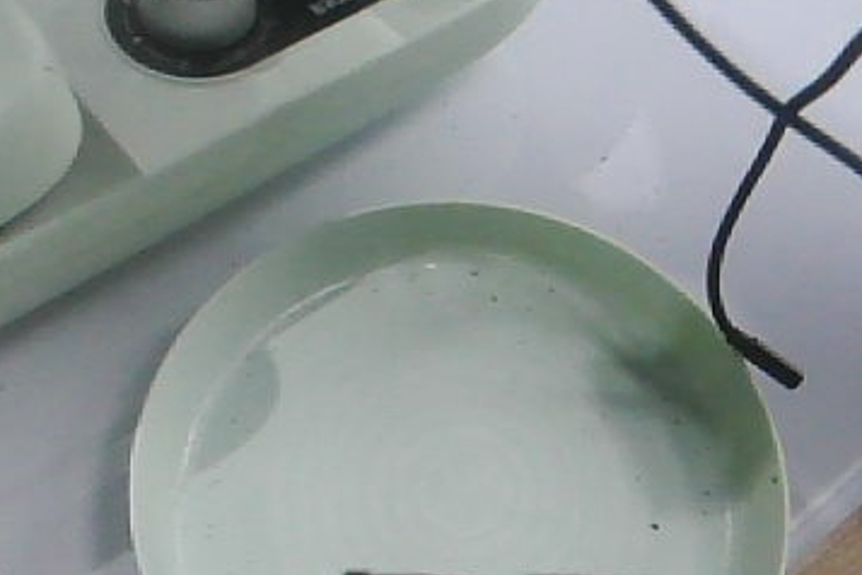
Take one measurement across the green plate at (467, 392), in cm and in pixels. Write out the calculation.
Physical size ≈ 18.5 cm
Edge pixels: (133, 457), (778, 450)
Size in the image = √((778 − 133)² + (457 − 450)²) = 645 px
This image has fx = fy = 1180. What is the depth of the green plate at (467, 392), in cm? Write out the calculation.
Distance = focal length × physical size / size in the image = 1180 × 18.5 / 645 = 33.8 cm
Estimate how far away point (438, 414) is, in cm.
36.1
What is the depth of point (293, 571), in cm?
33.1
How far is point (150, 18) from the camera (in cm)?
33.5
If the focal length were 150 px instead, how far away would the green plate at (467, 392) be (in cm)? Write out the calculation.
Distance = focal length × physical size / size in the image = 150 × 18.5 / 645 = 4.3 cm
